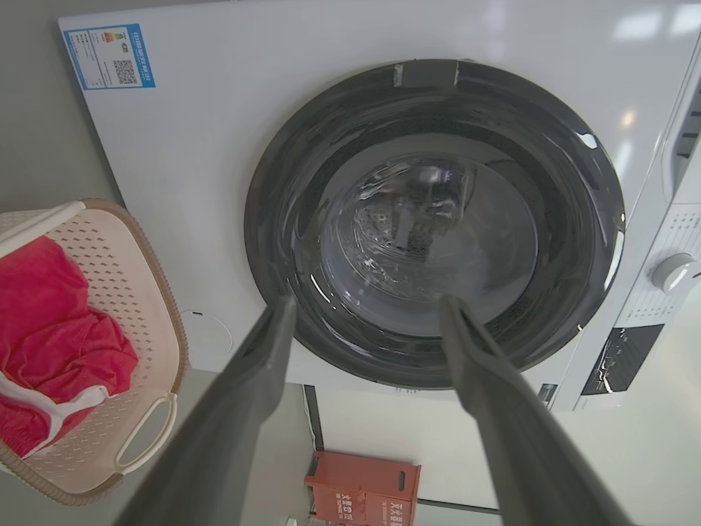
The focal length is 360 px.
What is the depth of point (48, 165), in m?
0.435
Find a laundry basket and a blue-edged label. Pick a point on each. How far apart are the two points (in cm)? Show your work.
Laundry basket: at (76, 469), depth: about 38.6 cm
Blue-edged label: at (106, 48), depth: about 41.8 cm
Difference in the image plane: about 48.8 cm
Depth difference = 41.8 - 38.6 = 3.2 cm
Straight-line distance = sqrt(difference in the image plane^2 + depth difference^2) = sqrt(48.8^2 + 3.2^2) = 48.9 cm
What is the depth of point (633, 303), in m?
0.512
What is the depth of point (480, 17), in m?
0.345
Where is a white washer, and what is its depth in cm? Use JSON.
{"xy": [661, 65], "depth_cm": 35.4}
